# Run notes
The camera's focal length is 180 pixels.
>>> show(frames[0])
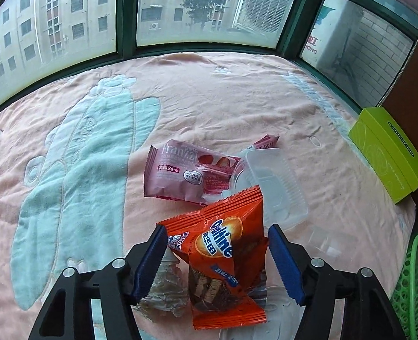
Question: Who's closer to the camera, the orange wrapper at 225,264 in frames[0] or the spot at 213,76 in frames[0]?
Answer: The orange wrapper at 225,264 in frames[0]

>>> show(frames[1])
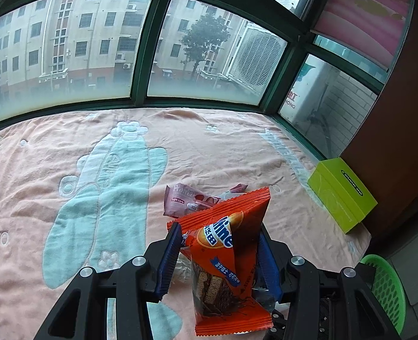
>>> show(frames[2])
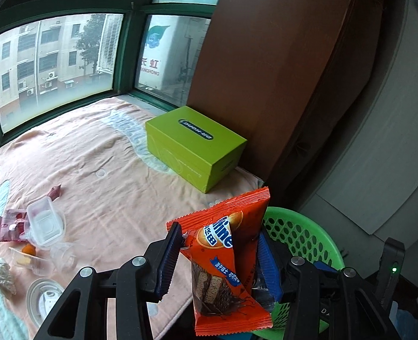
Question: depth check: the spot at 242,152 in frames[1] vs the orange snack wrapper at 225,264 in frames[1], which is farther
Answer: The spot at 242,152 in frames[1]

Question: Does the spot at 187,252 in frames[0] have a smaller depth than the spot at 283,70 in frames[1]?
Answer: Yes

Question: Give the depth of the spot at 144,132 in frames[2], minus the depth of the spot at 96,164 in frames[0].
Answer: 33.4 centimeters

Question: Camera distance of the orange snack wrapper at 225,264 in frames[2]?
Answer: ~9.5 centimeters

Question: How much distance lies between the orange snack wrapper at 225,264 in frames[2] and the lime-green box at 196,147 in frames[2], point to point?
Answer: ~30.0 centimeters

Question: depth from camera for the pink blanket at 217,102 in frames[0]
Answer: ~31.2 centimeters

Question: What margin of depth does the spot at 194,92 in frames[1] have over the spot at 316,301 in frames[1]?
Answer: ~63.4 centimeters

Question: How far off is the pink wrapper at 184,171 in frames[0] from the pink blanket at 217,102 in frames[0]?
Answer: ~17.8 centimeters

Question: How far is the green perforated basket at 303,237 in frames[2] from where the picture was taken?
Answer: ~36.1 centimeters

